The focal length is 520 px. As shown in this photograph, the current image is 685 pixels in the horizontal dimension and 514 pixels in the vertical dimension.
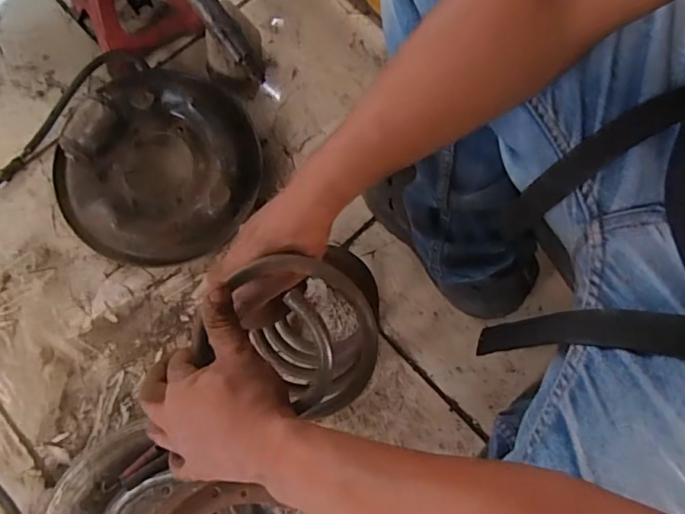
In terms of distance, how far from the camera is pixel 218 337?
1.190 feet

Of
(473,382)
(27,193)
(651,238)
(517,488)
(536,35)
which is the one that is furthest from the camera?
(27,193)

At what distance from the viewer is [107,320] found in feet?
2.19

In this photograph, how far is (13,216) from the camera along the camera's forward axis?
714mm

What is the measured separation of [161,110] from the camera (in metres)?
0.70

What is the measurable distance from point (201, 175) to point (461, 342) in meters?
0.41

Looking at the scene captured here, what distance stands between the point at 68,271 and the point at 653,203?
0.67 metres

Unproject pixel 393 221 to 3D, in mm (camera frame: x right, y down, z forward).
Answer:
(66, -46, 665)

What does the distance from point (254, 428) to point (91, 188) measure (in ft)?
1.56

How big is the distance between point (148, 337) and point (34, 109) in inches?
15.27

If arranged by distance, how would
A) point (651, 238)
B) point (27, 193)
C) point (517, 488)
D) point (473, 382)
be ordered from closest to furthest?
point (517, 488), point (651, 238), point (473, 382), point (27, 193)

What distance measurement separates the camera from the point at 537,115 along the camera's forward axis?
1.248 feet

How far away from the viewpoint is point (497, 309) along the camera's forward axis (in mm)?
623

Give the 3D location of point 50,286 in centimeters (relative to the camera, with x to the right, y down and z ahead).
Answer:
(-38.3, 3.9, 68.2)

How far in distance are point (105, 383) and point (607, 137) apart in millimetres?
611

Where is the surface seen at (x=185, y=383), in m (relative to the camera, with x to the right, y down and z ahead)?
(-0.106, 0.085, 0.351)

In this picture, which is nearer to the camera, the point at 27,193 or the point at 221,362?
the point at 221,362

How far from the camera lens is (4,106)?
2.486ft

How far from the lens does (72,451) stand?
0.62 metres

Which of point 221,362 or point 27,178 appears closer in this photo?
point 221,362

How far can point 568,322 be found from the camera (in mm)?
347

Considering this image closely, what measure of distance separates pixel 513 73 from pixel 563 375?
0.635 feet

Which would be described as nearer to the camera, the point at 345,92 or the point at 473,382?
the point at 473,382
